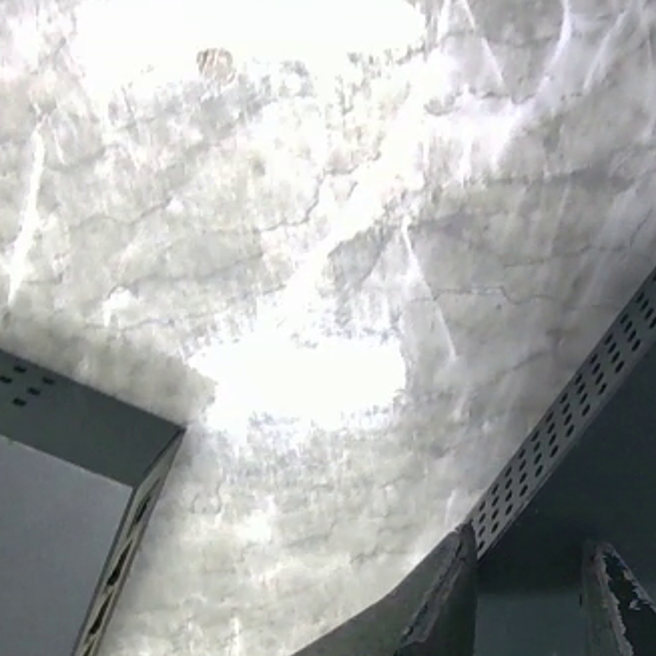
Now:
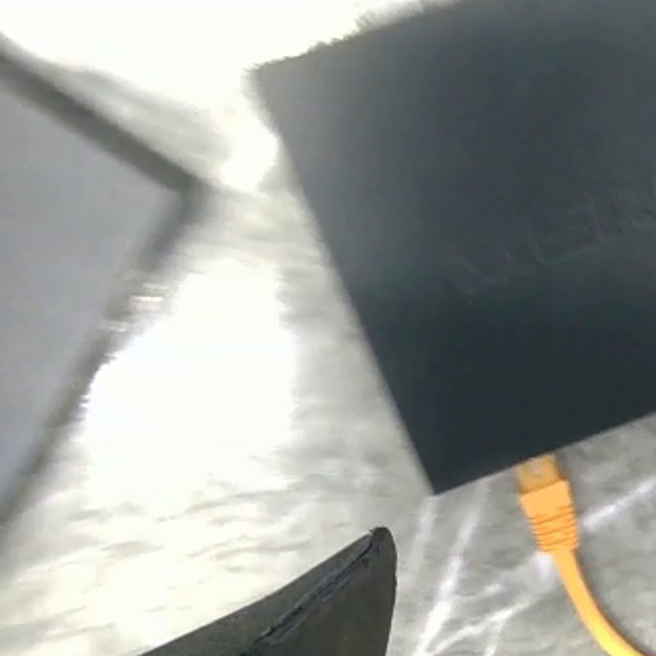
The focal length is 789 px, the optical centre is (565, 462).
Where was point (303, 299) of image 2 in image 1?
[307, 526]
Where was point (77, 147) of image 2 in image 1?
[20, 454]
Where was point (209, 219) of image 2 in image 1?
[195, 461]
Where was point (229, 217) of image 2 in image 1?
[215, 456]
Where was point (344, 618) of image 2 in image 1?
on the gripper
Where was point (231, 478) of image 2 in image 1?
out of view
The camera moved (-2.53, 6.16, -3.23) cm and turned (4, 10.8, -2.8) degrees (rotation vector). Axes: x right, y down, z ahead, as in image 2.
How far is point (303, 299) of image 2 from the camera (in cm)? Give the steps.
Same point in image 1: (307, 526)
Lens distortion: small
Corrected for the turn = (307, 526) rotated by (-4, -10.8, 2.8) degrees = (122, 572)
Parallax in y = 572 - 299 = 273 px
Pixels from centre = 572 - 462 = 110 px
Depth = (focal length * move down - pixels from centre * move ahead) / parallax = (789 * 6.16 - 110 * (-3.23)) / 273 = (4860.24 - (-355.3)) / 273 = 5215.54 / 273 = 19.1 cm
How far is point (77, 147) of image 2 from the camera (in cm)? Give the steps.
Same point in image 1: (20, 454)
Lens distortion: too large to triangulate
Depth by eye: about 14.6 cm
